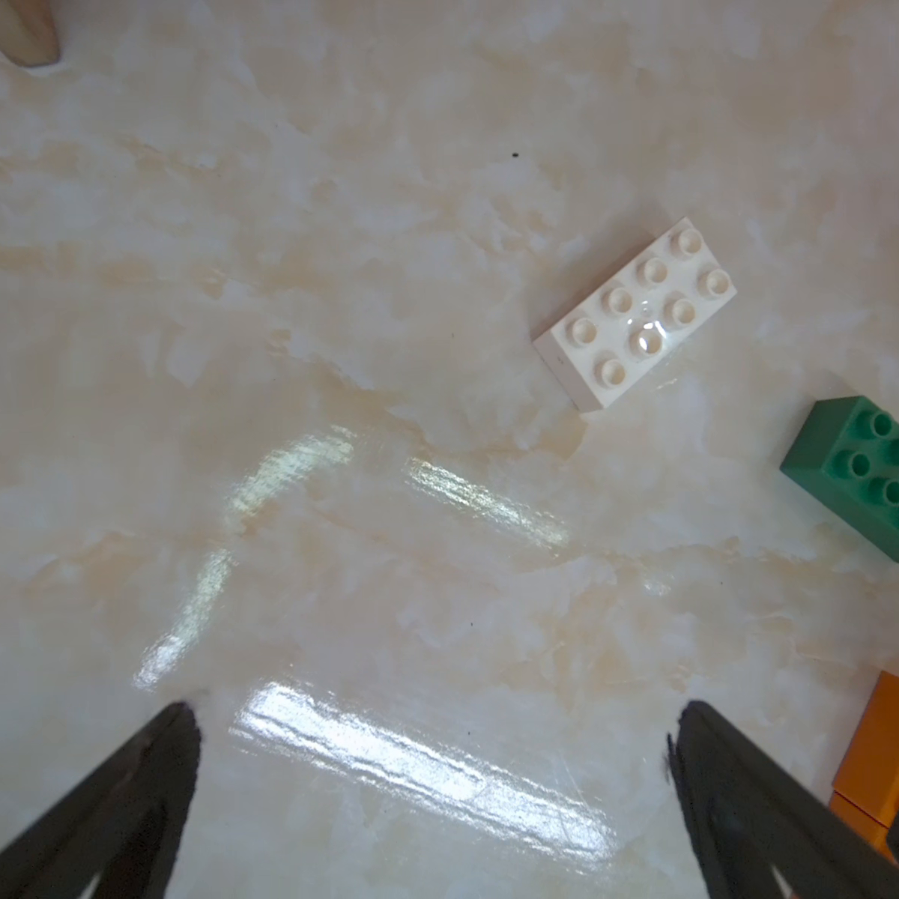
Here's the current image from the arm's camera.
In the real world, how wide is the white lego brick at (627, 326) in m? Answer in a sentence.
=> The span of the white lego brick at (627, 326) from edge to edge is 0.031 m.
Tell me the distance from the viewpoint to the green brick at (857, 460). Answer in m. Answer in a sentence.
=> The z-distance from the camera to the green brick at (857, 460) is 0.179 m.
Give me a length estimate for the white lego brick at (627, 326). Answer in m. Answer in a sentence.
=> The estimate for the length of the white lego brick at (627, 326) is 0.067 m.
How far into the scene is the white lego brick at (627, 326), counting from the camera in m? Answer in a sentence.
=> The white lego brick at (627, 326) sits 0.171 m from the camera.
